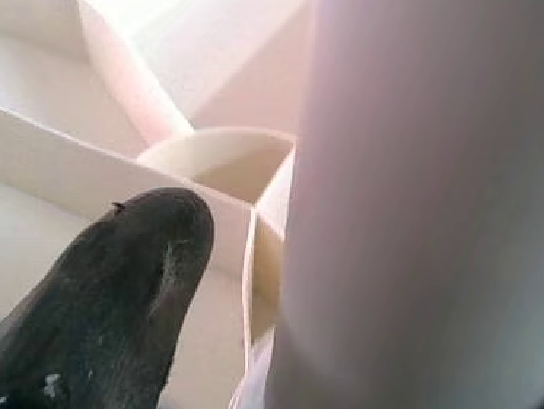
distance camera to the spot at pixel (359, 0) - 2 inches.
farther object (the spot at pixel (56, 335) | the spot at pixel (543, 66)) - The spot at pixel (56, 335).
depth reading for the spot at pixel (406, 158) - 2 inches.
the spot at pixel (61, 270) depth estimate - 3 inches.
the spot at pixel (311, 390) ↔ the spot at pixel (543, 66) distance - 2 inches.
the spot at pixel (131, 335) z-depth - 3 inches.
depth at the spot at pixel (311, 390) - 3 inches.
